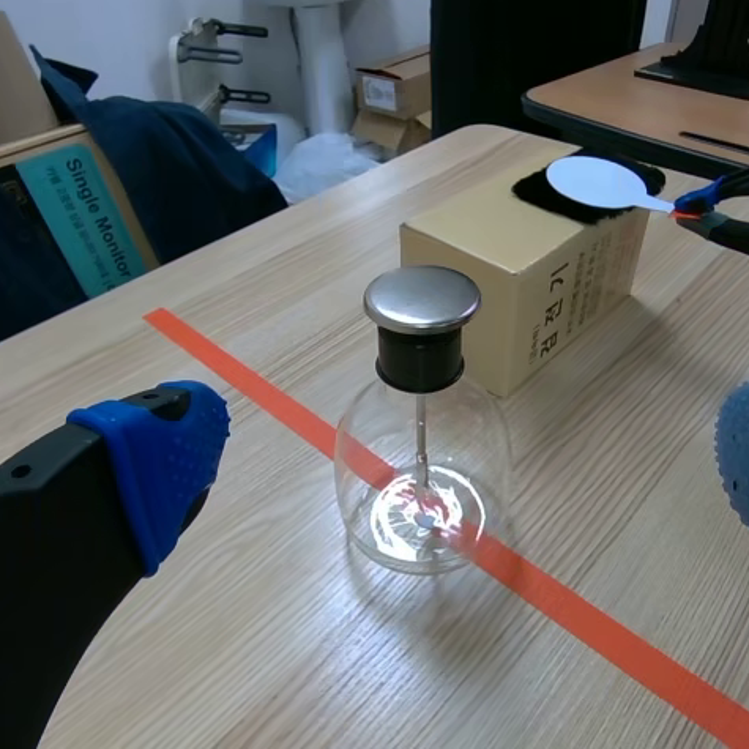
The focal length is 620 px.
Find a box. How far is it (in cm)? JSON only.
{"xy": [551, 272], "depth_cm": 39.3}
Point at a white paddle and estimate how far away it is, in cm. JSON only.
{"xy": [596, 182], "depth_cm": 42.3}
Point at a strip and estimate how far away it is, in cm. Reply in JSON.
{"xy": [642, 661], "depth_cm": 29.6}
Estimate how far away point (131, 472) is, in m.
0.086
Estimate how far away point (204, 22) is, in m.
2.087
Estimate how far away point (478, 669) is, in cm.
29.6
